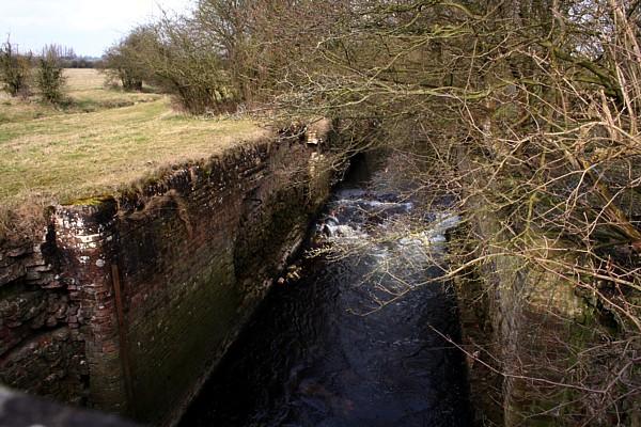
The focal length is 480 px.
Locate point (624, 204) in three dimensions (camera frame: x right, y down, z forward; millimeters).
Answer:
(4063, -121, 6379)

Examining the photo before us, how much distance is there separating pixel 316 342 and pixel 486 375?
3254 mm

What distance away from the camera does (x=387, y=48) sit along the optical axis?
26.5 ft

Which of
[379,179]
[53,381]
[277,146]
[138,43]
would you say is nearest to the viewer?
[53,381]

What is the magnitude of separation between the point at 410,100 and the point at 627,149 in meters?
5.65

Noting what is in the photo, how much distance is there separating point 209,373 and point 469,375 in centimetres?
444

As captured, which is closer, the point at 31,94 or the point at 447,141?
the point at 447,141

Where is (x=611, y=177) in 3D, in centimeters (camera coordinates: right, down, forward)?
(383, -47, 627)

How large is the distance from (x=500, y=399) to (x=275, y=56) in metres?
10.4

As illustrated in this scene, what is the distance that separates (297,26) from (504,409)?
6.91 metres

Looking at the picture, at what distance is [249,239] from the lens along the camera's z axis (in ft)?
35.0

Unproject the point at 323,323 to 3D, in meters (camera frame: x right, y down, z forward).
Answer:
(0.06, 2.29, 9.88)

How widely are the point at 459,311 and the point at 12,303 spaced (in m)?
7.70

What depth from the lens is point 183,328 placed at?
24.6 ft

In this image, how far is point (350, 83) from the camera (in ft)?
24.8

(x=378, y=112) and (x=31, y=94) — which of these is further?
(x=31, y=94)

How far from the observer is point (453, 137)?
7.47m

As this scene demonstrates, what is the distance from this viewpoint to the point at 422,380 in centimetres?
818

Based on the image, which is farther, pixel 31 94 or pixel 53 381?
pixel 31 94

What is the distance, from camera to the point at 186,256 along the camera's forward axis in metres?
7.57

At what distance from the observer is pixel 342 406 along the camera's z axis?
25.1 ft

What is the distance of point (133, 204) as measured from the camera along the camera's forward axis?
20.2 ft

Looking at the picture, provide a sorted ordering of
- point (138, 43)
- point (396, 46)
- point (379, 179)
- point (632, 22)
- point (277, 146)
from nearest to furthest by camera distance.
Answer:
1. point (632, 22)
2. point (396, 46)
3. point (277, 146)
4. point (379, 179)
5. point (138, 43)
